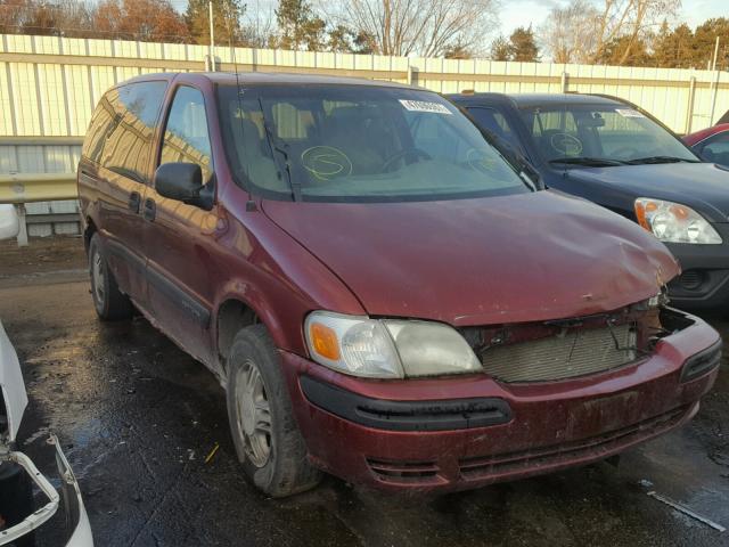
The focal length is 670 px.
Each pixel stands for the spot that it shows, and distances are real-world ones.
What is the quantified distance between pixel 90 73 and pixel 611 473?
1104 cm

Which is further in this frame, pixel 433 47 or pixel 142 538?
pixel 433 47

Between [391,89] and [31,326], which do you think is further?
[31,326]

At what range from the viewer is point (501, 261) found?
2.46 meters

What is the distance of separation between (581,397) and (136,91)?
3518mm

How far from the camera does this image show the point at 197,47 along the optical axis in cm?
1198

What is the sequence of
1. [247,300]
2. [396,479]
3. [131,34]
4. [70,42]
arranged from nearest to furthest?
[396,479], [247,300], [70,42], [131,34]

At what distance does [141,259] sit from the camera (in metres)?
3.87

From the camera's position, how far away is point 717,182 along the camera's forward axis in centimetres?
470

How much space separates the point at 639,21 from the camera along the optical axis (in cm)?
3681

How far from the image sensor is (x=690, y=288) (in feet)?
14.2

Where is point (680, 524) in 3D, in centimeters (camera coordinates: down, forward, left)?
(98, 261, -123)

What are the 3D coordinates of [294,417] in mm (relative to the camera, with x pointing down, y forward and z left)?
(526, 2449, 256)

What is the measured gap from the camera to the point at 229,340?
2.99 metres

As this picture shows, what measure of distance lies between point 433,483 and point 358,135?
1827mm

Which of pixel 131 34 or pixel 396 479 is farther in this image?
pixel 131 34

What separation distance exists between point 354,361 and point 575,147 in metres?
3.90

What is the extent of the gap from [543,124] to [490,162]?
2.27 m

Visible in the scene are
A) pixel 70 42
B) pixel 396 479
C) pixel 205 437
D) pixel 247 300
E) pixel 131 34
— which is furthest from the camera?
pixel 131 34

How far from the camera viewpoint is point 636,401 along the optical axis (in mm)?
2424

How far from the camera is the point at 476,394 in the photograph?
2184 mm

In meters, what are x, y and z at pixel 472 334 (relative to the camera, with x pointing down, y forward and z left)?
(0.21, 2.28, -0.36)

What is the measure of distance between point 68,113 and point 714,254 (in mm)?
10499
